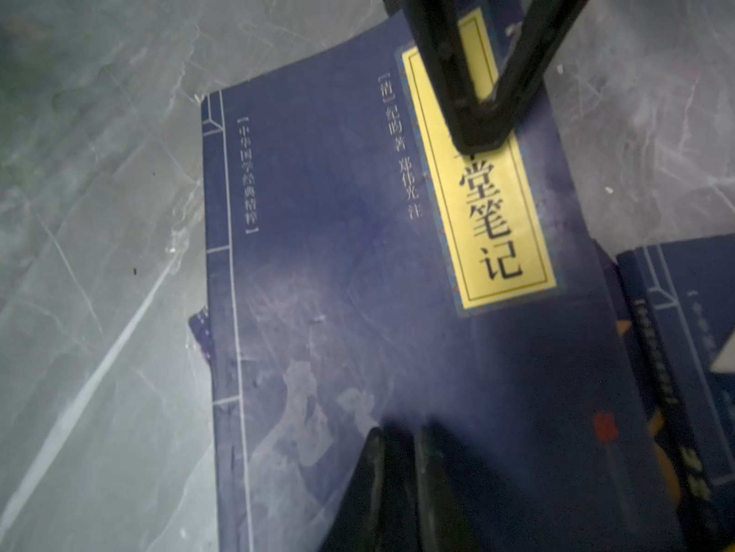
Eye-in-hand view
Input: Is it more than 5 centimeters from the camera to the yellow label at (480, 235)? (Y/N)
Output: Y
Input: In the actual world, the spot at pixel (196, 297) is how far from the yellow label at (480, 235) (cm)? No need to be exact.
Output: 12
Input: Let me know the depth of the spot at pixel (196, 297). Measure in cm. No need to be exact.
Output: 14
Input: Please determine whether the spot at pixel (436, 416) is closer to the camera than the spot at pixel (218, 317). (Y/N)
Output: Y
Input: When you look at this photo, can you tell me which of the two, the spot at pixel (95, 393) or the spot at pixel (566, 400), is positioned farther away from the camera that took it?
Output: spot at pixel (95, 393)
